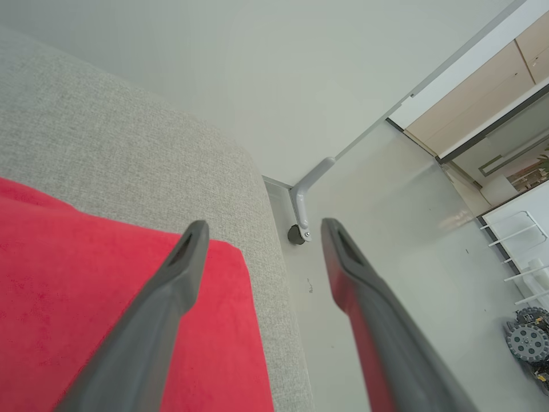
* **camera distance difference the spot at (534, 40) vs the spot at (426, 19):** 196.4 centimetres
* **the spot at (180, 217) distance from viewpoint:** 22.2 centimetres
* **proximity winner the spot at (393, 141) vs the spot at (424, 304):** the spot at (424, 304)
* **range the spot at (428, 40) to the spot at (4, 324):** 77.5 centimetres
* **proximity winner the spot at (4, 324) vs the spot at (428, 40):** the spot at (4, 324)
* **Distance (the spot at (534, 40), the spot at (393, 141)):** 146.4 centimetres
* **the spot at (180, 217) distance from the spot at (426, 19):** 64.2 centimetres
